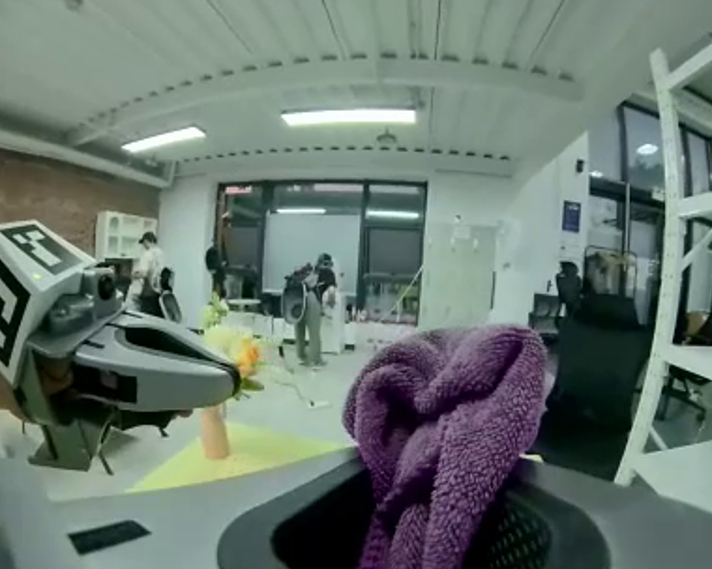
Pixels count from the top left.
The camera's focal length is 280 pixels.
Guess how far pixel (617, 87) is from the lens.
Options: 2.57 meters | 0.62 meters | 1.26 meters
1.26 meters

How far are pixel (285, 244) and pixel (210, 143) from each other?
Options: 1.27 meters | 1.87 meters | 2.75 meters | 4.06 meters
1.87 meters

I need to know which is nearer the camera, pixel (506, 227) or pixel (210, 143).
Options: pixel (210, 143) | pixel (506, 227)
pixel (506, 227)

